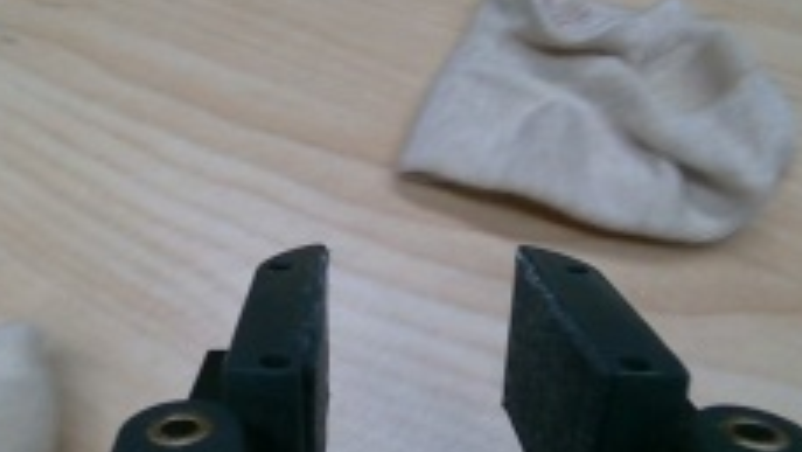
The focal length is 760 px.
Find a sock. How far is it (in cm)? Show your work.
Position in the image: (607, 113)
Edge pixels: (460, 49), (773, 191)
Size in the image = √((773 - 460)² + (191 - 49)²) = 344 px
Physical size ≈ 8.4 cm
Depth = focal length · physical size / size in the image = 760 · 8.4 / 344 = 18.6 cm
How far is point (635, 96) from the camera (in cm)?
18.5
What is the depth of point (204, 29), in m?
0.232
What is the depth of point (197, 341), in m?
0.165
